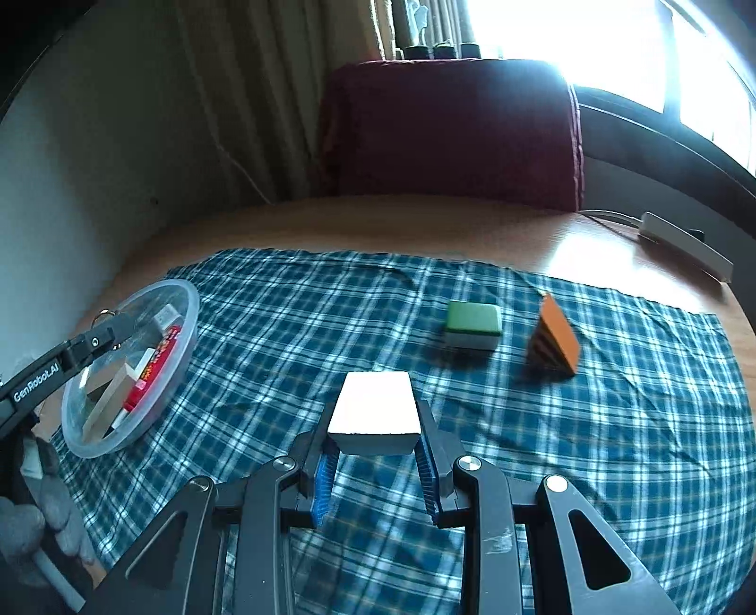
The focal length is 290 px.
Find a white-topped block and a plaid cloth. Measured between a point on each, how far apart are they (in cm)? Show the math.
White-topped block: at (373, 419), depth ≈ 10.0 cm
Plaid cloth: at (305, 334), depth ≈ 23.2 cm
Difference across the image ≈ 6.5 cm
Depth difference = 23.2 − 10.0 = 13.2 cm
Total distance = √(difference across the image² + depth difference²) = √(6.5² + 13.2²) = 14.7 cm
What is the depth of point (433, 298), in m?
0.239
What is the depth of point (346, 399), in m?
0.111
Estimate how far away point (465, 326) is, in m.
0.191
